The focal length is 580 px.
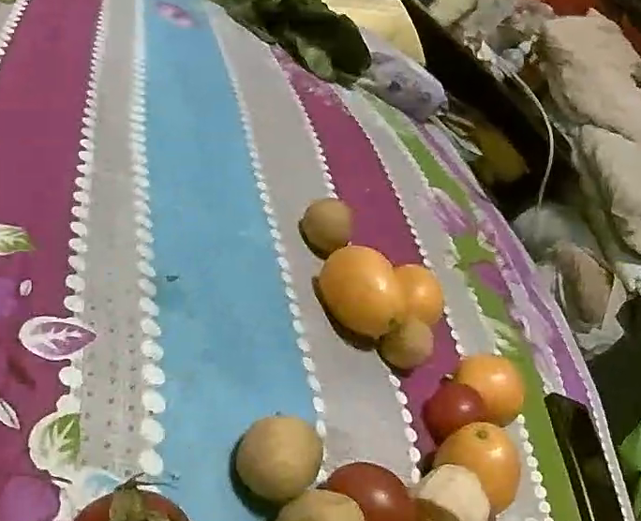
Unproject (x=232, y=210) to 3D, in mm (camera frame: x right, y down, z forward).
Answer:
(-37, -22, 247)

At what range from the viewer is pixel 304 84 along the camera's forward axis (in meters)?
0.448

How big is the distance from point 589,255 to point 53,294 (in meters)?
1.334

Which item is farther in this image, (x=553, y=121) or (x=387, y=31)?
(x=553, y=121)

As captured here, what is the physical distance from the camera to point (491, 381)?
256mm

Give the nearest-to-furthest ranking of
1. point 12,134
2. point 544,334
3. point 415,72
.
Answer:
point 12,134 < point 544,334 < point 415,72

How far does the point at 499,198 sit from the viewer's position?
1504 millimetres

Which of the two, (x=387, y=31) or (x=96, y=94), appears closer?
(x=96, y=94)

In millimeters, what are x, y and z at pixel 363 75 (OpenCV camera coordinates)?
(54, -198, 598)

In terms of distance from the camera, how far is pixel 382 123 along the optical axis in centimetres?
50.4

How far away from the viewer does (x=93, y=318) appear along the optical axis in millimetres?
153

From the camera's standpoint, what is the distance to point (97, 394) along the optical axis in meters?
0.136

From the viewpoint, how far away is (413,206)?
39.4cm

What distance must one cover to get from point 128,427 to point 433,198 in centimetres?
34.0

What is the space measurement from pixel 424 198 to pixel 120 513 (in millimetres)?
353

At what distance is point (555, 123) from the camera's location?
1.380m

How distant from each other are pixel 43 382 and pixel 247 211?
0.142 m

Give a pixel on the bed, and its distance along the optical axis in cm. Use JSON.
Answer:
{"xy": [150, 166], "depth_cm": 22.9}
